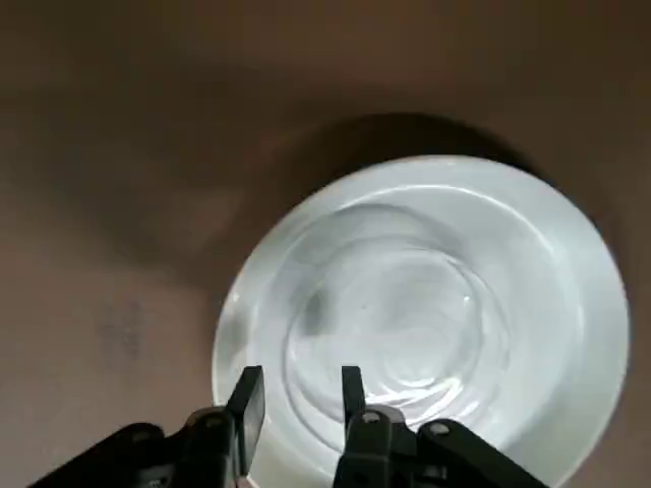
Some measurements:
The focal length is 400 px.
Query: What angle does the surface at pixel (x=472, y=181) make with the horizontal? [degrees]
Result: 41
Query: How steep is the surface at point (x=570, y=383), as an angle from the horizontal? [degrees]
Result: 39
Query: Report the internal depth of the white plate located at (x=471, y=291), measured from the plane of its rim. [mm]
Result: 16
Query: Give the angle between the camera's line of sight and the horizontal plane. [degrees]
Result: 78
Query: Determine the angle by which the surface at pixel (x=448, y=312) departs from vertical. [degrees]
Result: 89
